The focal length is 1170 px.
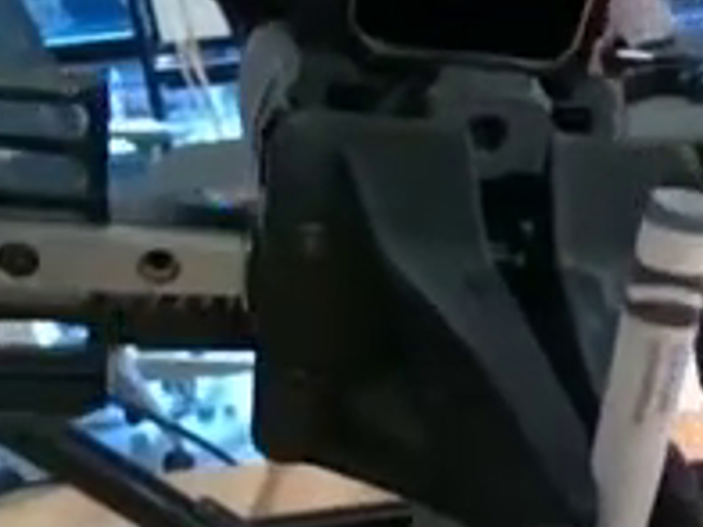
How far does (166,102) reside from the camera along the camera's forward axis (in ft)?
10.778

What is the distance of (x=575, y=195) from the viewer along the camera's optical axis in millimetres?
187

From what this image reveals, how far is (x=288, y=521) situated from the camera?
67.7 centimetres

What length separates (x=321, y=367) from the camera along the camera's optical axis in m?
0.187

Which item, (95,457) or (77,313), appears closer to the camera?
(77,313)

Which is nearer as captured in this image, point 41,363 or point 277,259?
point 277,259

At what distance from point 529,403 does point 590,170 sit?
5.5 cm

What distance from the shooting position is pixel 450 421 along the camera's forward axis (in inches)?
6.33

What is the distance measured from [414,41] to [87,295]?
71 mm

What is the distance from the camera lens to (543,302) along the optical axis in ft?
0.592

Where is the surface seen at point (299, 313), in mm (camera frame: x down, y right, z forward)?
(8, -7, 186)

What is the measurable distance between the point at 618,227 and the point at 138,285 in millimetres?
77

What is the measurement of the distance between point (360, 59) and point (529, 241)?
4.8 centimetres

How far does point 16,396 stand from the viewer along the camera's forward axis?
0.208m

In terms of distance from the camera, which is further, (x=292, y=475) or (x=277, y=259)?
(x=292, y=475)

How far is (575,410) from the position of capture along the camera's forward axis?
0.158 m

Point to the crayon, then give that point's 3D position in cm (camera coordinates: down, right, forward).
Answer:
(647, 381), at (1.3, 3.3, 12.6)

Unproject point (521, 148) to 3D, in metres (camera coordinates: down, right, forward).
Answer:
(-0.020, 0.030, 0.204)
